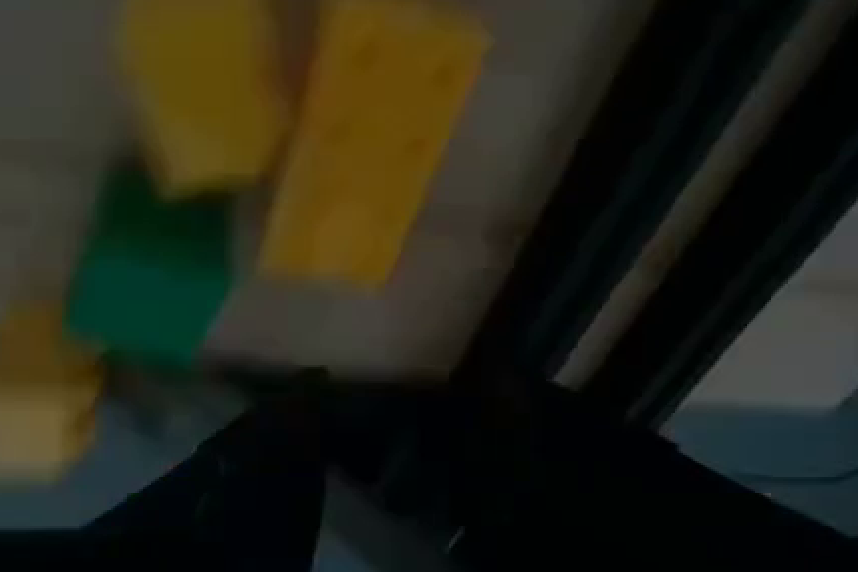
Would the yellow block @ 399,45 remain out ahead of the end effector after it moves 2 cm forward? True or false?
True

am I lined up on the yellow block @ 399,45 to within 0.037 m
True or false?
False

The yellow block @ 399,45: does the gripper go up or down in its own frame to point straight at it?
Up

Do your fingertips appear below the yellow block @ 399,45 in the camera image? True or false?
True

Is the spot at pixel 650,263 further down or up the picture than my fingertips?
Up

